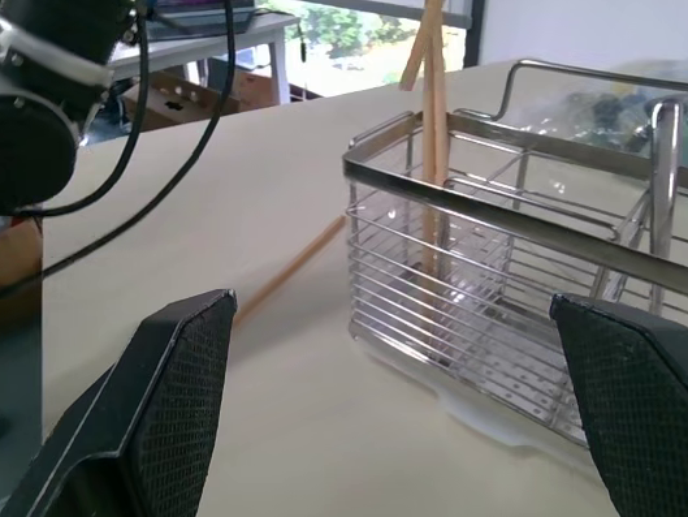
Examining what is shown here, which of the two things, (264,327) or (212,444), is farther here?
(264,327)

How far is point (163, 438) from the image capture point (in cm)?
6.2

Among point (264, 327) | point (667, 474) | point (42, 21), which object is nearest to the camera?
point (667, 474)

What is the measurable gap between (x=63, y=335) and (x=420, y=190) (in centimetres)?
28.4

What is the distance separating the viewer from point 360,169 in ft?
0.838

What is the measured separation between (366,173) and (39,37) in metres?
0.171

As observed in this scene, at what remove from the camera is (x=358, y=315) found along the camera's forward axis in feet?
1.092

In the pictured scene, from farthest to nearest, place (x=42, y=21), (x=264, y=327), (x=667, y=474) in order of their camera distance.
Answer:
(x=264, y=327)
(x=42, y=21)
(x=667, y=474)

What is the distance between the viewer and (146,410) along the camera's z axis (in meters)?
0.058

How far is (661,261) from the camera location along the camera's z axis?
0.185 metres

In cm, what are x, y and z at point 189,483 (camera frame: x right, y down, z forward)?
(-2.2, 3.2, 7.1)

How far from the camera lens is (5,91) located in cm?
23.4

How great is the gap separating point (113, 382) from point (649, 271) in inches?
7.40

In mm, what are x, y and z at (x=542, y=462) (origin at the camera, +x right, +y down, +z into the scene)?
(103, 106, 267)

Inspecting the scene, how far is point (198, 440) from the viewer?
7.5 centimetres

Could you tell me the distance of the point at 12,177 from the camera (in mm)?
247

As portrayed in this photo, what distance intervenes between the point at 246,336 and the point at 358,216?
12.7 cm

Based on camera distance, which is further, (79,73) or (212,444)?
(79,73)

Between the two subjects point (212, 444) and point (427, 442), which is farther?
point (427, 442)

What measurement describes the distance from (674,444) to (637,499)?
1.2 centimetres

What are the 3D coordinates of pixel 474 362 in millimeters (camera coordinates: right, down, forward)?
(78, 63, 312)

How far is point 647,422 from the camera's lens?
0.071 metres
